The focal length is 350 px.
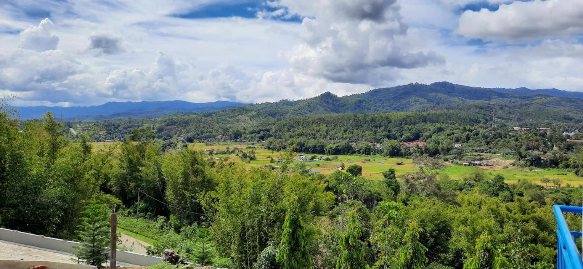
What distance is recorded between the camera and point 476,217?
2020 centimetres

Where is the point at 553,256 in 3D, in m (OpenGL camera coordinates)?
(13.66, -6.36, -18.08)

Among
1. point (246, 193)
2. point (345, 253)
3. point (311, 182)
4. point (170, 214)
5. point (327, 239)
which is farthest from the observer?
point (170, 214)

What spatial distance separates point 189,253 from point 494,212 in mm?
19324

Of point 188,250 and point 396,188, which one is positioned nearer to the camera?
point 188,250

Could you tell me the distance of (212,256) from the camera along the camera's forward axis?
10.9 m

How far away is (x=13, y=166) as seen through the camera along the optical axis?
1294 centimetres

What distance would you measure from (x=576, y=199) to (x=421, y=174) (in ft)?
41.5

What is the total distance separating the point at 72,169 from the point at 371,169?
1967 inches

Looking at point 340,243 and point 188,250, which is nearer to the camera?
point 340,243

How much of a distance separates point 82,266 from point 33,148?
1121 cm

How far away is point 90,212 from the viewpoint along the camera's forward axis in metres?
9.45

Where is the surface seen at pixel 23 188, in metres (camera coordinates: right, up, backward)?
(-9.77, -1.96, -12.66)

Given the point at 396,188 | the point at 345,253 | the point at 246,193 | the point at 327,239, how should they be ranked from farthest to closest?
the point at 396,188 > the point at 246,193 > the point at 327,239 > the point at 345,253

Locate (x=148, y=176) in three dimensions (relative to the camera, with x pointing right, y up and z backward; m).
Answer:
(-9.80, -2.91, -23.81)

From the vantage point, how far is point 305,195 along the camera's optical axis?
51.8 feet

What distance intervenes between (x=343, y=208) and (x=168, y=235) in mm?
10993

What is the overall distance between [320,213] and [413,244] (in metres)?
11.5

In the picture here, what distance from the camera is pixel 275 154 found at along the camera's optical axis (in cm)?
6956

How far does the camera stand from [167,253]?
9.53m

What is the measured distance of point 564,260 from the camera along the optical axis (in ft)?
5.51

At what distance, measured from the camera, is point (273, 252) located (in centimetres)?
855

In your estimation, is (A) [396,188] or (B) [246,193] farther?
(A) [396,188]
